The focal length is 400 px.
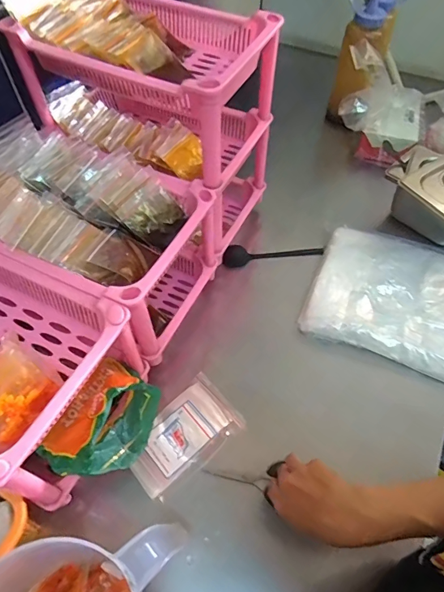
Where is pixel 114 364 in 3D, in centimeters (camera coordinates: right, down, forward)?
(-13.9, 8.9, 52.3)

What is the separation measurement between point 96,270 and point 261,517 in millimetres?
360

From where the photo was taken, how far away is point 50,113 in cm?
59.8

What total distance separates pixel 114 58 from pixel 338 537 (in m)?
0.582

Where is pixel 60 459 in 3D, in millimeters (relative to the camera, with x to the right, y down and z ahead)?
(-172, 174, 434)

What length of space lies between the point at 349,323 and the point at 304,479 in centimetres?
26.6

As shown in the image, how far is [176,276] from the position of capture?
2.268 ft

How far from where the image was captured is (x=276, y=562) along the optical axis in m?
0.468

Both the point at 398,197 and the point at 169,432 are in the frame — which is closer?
the point at 169,432

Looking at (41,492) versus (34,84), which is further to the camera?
(34,84)

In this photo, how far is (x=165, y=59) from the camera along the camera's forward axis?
0.517 m

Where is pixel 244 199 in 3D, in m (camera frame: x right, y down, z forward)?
(0.043, -0.186, 0.769)

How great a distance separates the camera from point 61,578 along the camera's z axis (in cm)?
41.4

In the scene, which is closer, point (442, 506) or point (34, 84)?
point (442, 506)

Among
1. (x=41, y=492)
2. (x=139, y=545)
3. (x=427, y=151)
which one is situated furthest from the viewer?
(x=427, y=151)

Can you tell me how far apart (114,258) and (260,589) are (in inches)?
16.52

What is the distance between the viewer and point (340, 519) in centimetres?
37.6

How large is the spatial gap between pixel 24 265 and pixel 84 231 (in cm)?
8.3

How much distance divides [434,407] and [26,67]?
745mm

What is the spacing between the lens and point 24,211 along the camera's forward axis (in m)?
0.503

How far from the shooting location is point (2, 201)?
0.504 metres

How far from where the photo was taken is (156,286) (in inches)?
26.53

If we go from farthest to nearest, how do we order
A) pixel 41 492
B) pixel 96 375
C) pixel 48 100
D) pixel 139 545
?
pixel 48 100, pixel 96 375, pixel 41 492, pixel 139 545
